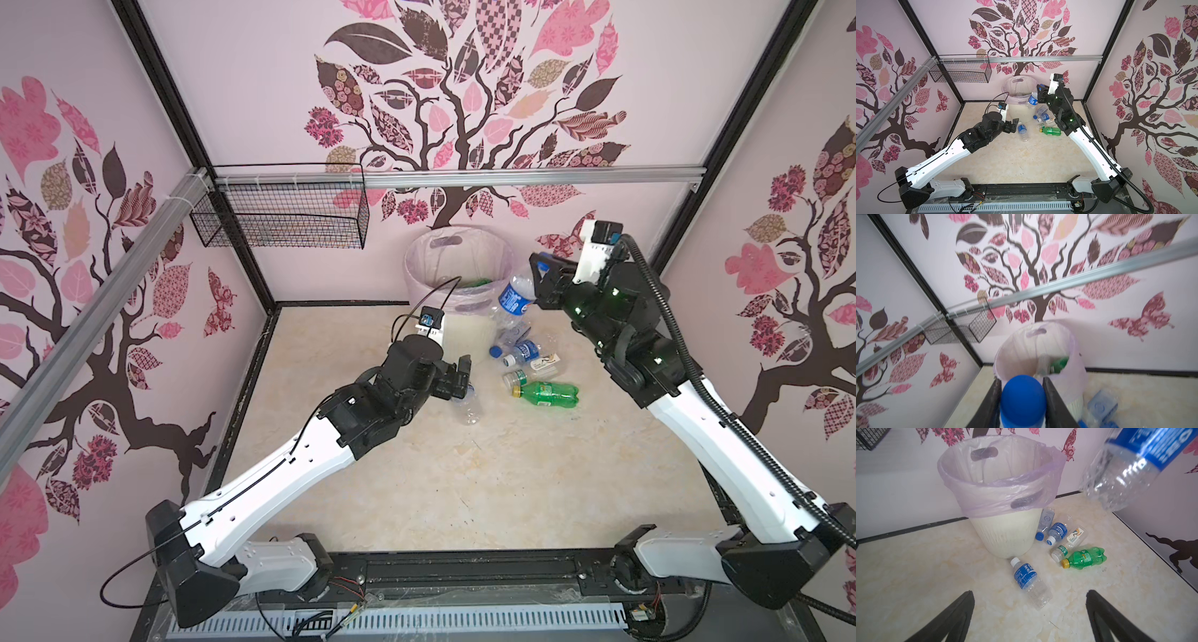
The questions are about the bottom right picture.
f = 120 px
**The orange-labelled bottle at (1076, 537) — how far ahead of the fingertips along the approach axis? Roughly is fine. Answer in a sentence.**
The along-axis distance from the fingertips to the orange-labelled bottle at (1076, 537) works out to 13 in.

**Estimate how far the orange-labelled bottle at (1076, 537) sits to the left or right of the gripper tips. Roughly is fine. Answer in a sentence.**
Centering the tool tip on the orange-labelled bottle at (1076, 537) calls for a sideways translation of 7 in right.

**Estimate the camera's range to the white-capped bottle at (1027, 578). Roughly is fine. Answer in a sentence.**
The camera sees the white-capped bottle at (1027, 578) at a depth of 14 in.

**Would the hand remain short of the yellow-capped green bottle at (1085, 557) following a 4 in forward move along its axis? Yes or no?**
yes

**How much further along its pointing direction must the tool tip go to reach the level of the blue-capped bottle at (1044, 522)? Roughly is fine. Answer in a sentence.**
Along the tool axis, the blue-capped bottle at (1044, 522) sits beyond the tool tip by 16 in.

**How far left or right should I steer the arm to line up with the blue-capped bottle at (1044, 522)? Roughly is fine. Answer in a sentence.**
The left/right gap between the gripper fingers and the blue-capped bottle at (1044, 522) measures 3 in right.

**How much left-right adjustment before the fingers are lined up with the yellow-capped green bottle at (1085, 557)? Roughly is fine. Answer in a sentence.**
The lateral offset of the yellow-capped green bottle at (1085, 557) from the gripper fingertips is 8 in right.

